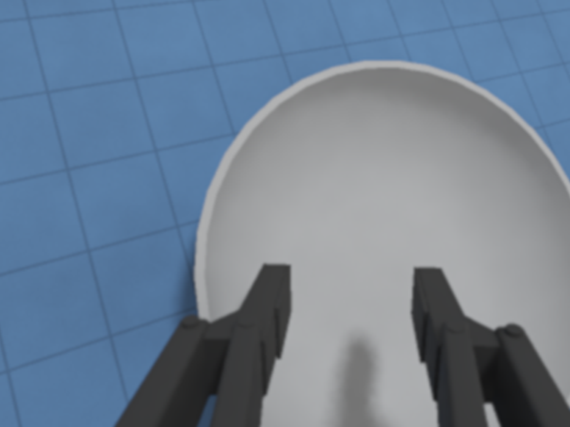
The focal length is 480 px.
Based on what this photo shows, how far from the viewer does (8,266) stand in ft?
0.621

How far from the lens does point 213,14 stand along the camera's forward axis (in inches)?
8.84

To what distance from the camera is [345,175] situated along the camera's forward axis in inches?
8.55

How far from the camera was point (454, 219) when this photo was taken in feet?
0.735

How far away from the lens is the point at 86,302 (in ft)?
0.629

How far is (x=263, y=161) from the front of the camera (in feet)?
0.630

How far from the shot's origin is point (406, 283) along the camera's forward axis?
213 millimetres
